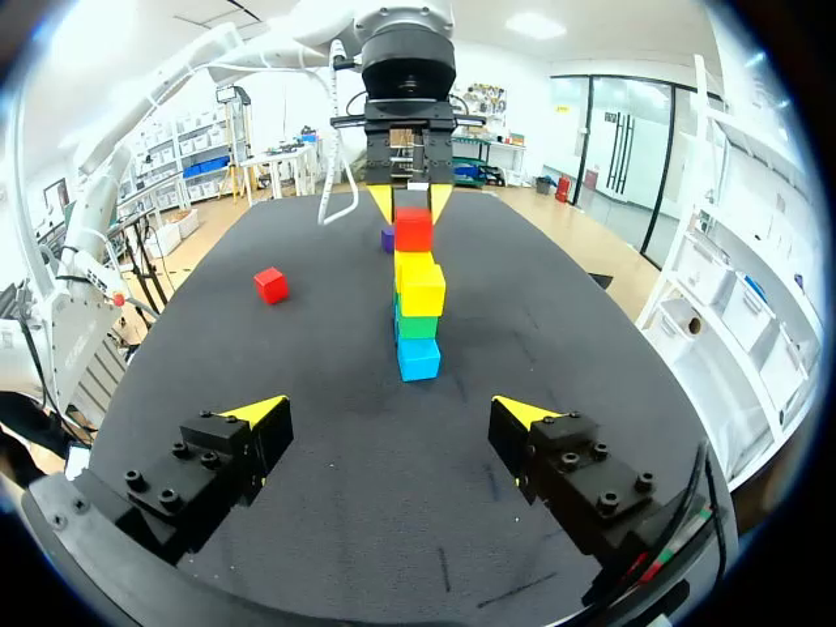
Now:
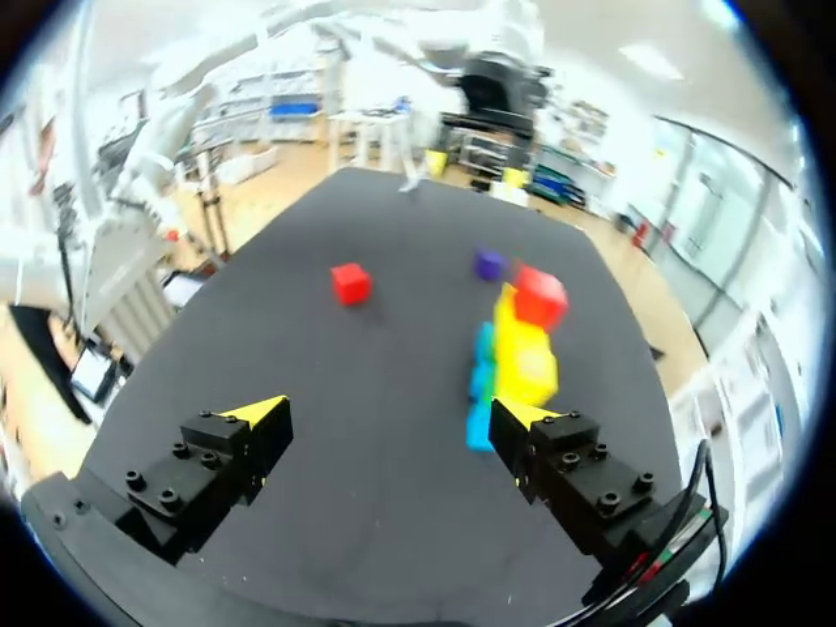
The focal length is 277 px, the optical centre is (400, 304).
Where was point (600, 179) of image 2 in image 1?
[510, 152]
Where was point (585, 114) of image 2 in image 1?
[482, 95]
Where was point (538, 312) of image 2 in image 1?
[419, 237]
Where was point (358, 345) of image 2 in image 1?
[288, 330]
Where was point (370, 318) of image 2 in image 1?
[295, 307]
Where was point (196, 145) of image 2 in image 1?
[123, 221]
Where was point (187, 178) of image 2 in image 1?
[121, 260]
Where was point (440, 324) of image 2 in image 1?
[358, 295]
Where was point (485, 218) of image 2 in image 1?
hidden
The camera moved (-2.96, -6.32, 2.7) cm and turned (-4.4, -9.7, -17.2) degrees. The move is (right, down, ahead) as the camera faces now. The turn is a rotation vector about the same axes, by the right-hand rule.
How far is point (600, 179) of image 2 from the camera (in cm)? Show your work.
Match in image 1: (510, 152)
Lens distortion: too large to triangulate
Depth by eye ≈ 336.0 cm
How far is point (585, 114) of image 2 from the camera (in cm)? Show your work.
Match in image 1: (482, 95)
Lens distortion: too large to triangulate
Depth by eye ≈ 281.3 cm
